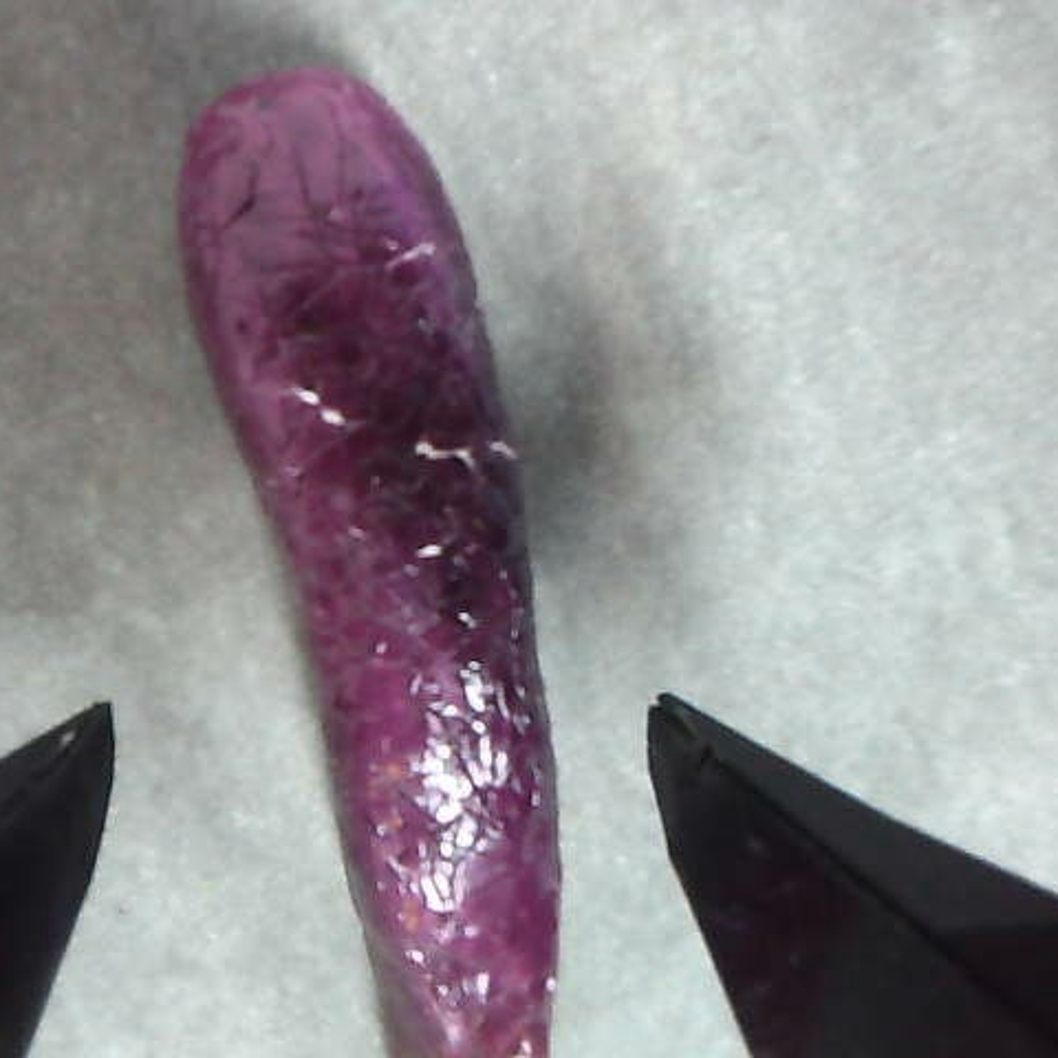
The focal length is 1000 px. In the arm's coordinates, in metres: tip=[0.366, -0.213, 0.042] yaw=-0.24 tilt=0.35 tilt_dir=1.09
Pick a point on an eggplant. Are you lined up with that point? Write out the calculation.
Eggplant: pixel (402, 594)
Where the gripper would land: (381, 732)
Gap right in the image ≈ 0.002 m
Gap up in the image ≈ 0.019 m
Image right, in the arm's axes = (cos(yaw), sin(yaw)) = (cos(-0.24), sin(-0.24)) = (0.971, -0.238)
Image up, in the arm's axes = (-sin(yaw), cos(yaw)) = (0.238, 0.971)
Move = gap right × image right + gap up × image up = 0.002 × (0.971, -0.238) + 0.019 × (0.238, 0.971) = (0.006, 0.018) m
New position = tip + move = (0.366, -0.213) + (0.006, 0.018) = (0.372, -0.195) m
Distance to move = √(0.006² + 0.018²) = 0.019 m
Lined up (within 0.02 m)? 0.019 < 0.02, so yes
